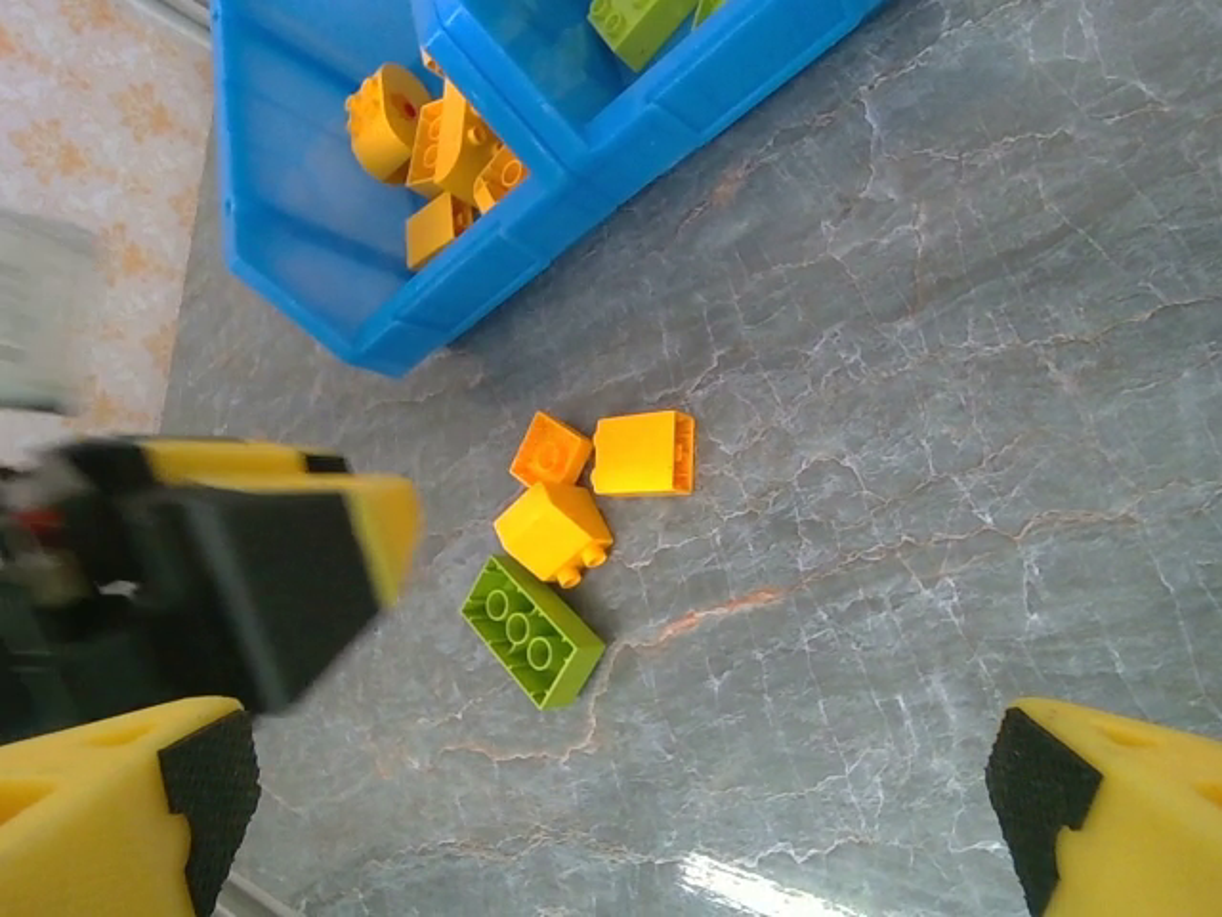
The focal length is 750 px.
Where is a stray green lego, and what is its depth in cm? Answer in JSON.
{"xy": [531, 631], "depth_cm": 30.9}
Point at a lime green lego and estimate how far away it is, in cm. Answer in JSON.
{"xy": [638, 39], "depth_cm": 33.1}
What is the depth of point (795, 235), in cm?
28.8
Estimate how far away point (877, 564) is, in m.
0.248
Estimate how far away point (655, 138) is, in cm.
28.5
